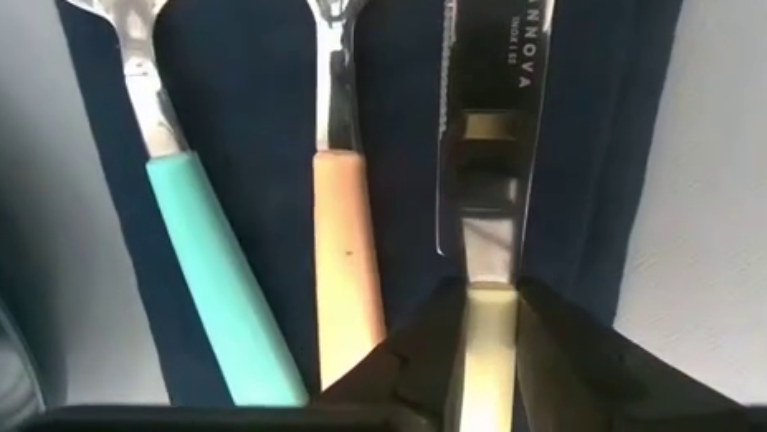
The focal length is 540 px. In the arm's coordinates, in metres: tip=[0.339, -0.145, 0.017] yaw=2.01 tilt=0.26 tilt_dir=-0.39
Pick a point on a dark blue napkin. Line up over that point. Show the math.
Dark blue napkin: pixel (237, 32)
Where the gripper would land: (487, 296)
Gap right in the image ≈ -0.053 m
Gap up in the image ≈ 0.048 m
Image right, in the arm's axes = (cos(yaw), sin(yaw)) = (cos(2.01), sin(2.01)) = (-0.425, 0.905)
Image up, in the arm's axes = (-sin(yaw), cos(yaw)) = (-0.905, -0.425)
Move = gap right * image right + gap up * image up = -0.053 * (-0.425, 0.905) + 0.048 * (-0.905, -0.425) = (-0.021, -0.068) m
New position = tip + move = (0.339, -0.145) + (-0.021, -0.068) = (0.318, -0.213) m
Length of the move = sqrt((-0.021)^2 + (-0.068)^2) = 0.071 m
Lined up before the move (within 0.02 m)? 0.071 >= 0.02, so no
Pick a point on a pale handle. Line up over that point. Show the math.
Pale handle: pixel (351, 321)
Where the gripper would land: (487, 296)
Gap right in the image ≈ -0.028 m
Gap up in the image ≈ -0.007 m
Image right, in the arm's axes = (cos(yaw), sin(yaw)) = (cos(2.01), sin(2.01)) = (-0.425, 0.905)
Image up, in the arm's axes = (-sin(yaw), cos(yaw)) = (-0.905, -0.425)
Move = gap right * image right + gap up * image up = -0.028 * (-0.425, 0.905) + (-0.007) * (-0.905, -0.425) = (0.018, -0.022) m
New position = tip + move = (0.339, -0.145) + (0.018, -0.022) = (0.357, -0.167) m
Length of the move = sqrt(0.018^2 + (-0.022)^2) = 0.028 m
Lined up before the move (within 0.02 m)? 0.028 >= 0.02, so no
